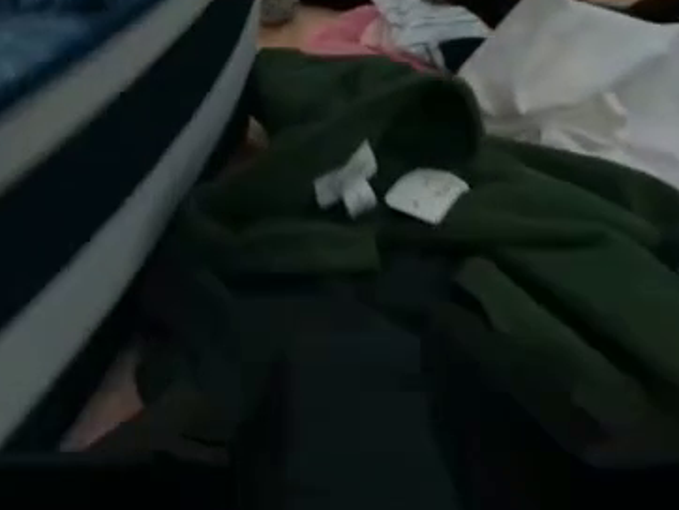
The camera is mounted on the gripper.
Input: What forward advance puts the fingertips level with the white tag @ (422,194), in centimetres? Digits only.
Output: 24.6
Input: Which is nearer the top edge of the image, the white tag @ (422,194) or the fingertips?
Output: the white tag @ (422,194)
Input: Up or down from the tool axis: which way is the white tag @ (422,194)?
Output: down
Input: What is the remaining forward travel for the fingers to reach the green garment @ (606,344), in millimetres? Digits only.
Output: 155
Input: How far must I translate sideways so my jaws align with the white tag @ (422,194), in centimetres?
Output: 5.8 to the right
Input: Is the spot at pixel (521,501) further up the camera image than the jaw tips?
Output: no
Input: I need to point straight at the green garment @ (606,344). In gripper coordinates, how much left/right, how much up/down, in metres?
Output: 0.133 to the right, then 0.095 down
